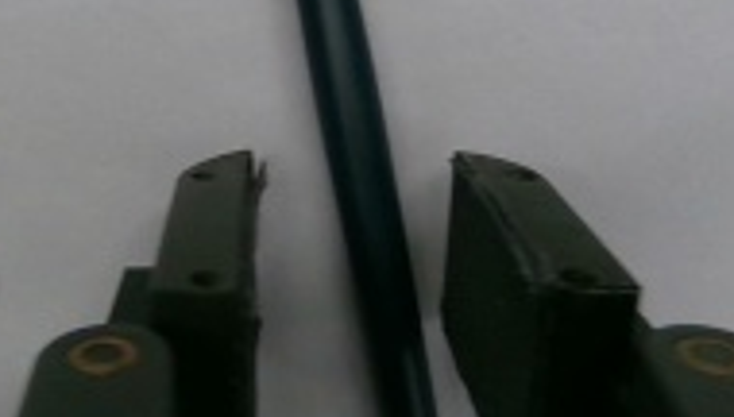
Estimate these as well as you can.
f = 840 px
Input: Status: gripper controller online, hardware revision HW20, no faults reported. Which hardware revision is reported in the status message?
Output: The reported hardware revision is HW20.
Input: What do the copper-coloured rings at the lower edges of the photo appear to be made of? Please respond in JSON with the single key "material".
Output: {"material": "metal"}
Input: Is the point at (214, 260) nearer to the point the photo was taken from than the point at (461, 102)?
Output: yep
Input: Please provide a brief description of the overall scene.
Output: The photo shows the two dark jaws of a gripper, positioned on the left and right sides of the view. A long, dark rod passes through the space between them, against a plain, pale background.
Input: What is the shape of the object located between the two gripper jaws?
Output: The object is long, straight and rod-like.
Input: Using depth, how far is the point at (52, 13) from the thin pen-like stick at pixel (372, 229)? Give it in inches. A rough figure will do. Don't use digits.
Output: two inches
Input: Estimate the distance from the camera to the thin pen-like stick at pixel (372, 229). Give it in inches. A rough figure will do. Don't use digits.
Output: four inches
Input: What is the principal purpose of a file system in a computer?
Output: A file system organises how data is stored on and retrieved from a storage device.
